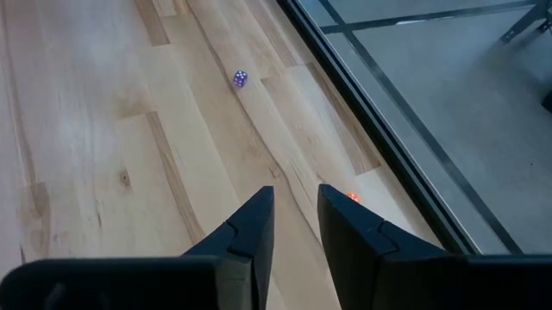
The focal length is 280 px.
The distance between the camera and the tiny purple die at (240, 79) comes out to 0.34 m.
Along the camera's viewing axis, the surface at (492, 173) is 1.62 m out.
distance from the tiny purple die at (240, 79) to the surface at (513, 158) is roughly 2.06 m
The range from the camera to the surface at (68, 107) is 0.28 m.
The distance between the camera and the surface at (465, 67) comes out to 2.07 m.
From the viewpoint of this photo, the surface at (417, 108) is 1.74 m away.
